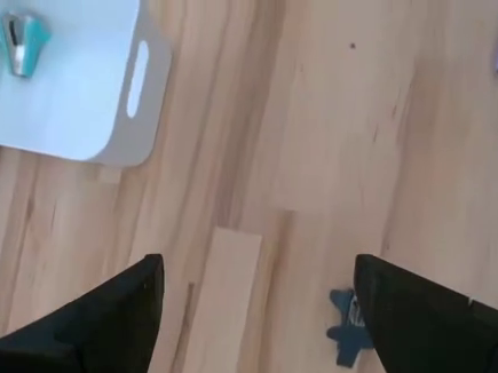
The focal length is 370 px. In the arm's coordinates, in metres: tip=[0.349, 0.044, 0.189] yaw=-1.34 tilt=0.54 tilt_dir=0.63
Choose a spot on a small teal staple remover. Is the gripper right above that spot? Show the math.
Small teal staple remover: at (16, 45)
Going straight down, the gripper lands at: (299, 267)
Error right in the image ≈ -0.256 m
Error up in the image ≈ 0.210 m
Image right, in the arm's axes = (cos(yaw), sin(yaw)) = (cos(-1.34), sin(-1.34)) = (0.229, -0.973)
Image up, in the arm's axes = (-sin(yaw), cos(yaw)) = (0.973, 0.229)
Move = error right · image right + error up · image up = -0.256 · (0.229, -0.973) + 0.210 · (0.973, 0.229) = (0.146, 0.297) m
Goal = tip + move = (0.349, 0.044) + (0.146, 0.297) = (0.495, 0.341) m
Distance to move = √(0.146² + 0.297²) = 0.331 m
Lined up (within 0.02 m)? 0.331 ≥ 0.02, so no
